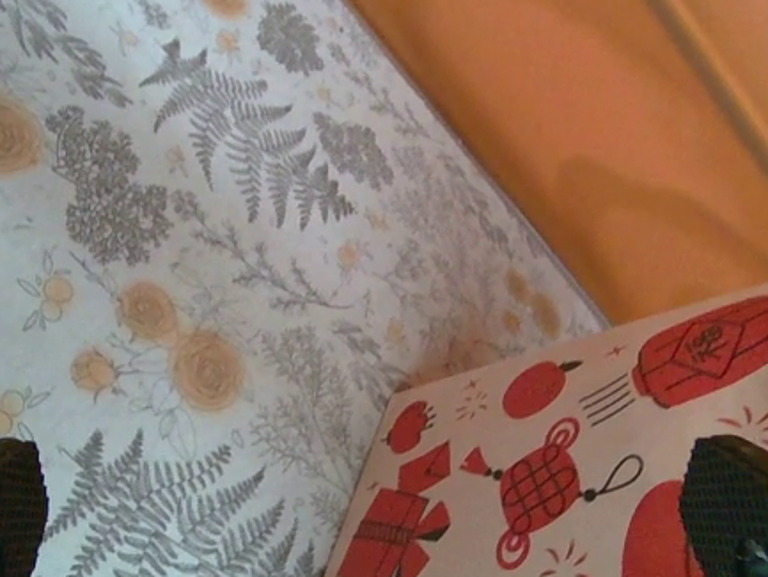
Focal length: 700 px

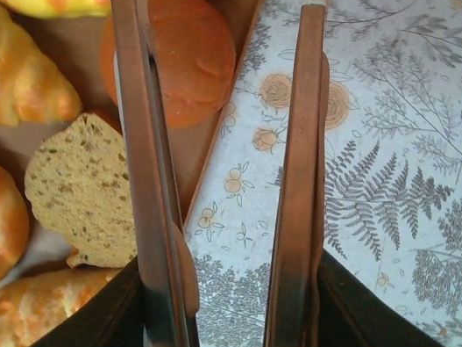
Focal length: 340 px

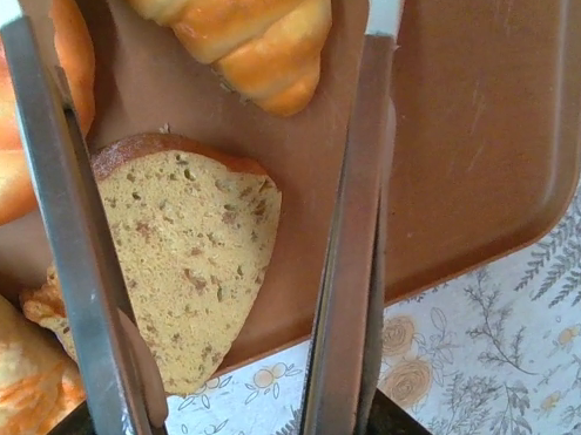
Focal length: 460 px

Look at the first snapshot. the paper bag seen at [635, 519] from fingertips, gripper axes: 95 millimeters right, 123 millimeters down and 99 millimeters forward
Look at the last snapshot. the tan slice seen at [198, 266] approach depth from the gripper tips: 91 millimeters
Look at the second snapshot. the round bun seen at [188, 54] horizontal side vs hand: left
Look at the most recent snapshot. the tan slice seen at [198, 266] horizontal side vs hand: left
